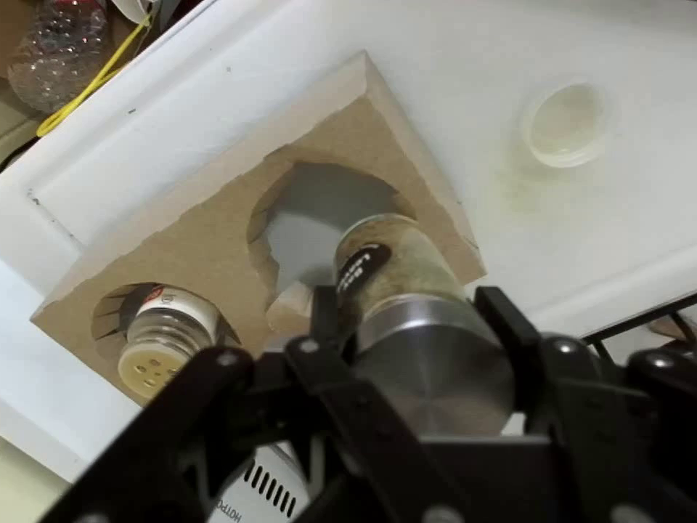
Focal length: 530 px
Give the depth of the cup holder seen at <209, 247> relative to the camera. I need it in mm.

Approx. 251 mm

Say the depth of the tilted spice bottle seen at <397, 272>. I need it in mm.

Approx. 162 mm

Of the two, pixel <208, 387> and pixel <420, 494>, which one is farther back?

Pixel <208, 387>

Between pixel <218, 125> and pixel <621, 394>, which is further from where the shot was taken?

Pixel <218, 125>

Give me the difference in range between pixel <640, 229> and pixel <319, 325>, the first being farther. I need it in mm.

Approx. 197 mm

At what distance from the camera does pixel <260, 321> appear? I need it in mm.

Approx. 274 mm

